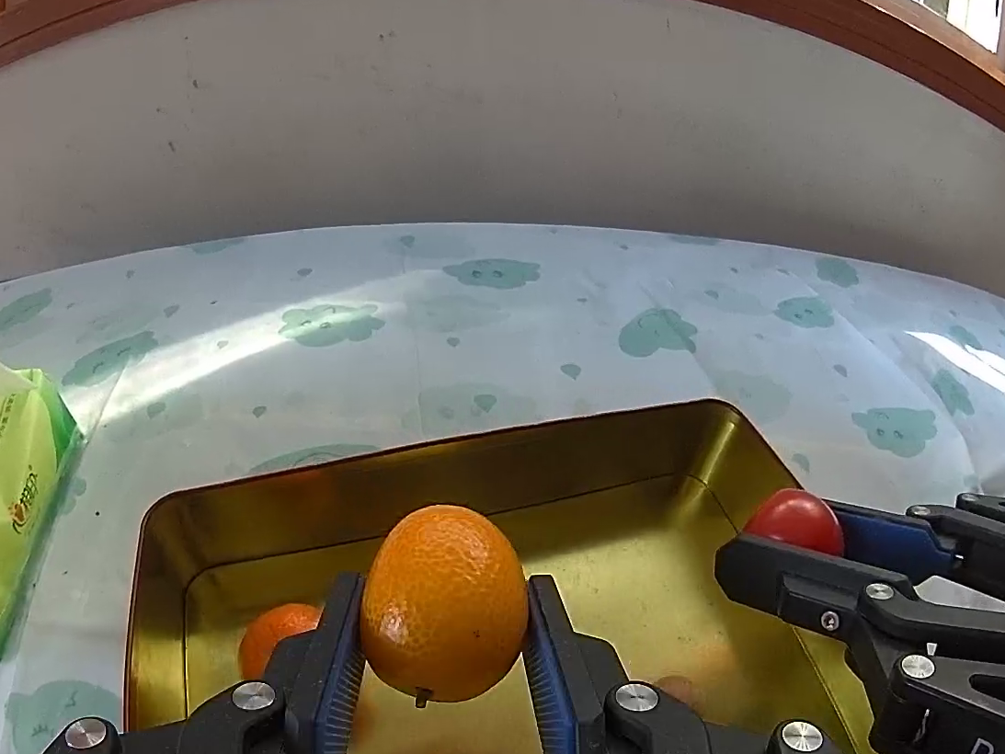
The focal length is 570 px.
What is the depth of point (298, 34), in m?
0.416
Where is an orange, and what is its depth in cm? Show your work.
Pixel: (447, 584)
Endpoints: (362, 605), (526, 605)
Apparent size = 526 − 362 = 164 px
Actual size ≈ 3.1 cm
Depth = focal length × actual size ÷ apparent size = 570 × 3.1 ÷ 164 = 10.8 cm
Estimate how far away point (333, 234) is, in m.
0.429
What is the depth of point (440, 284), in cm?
37.5
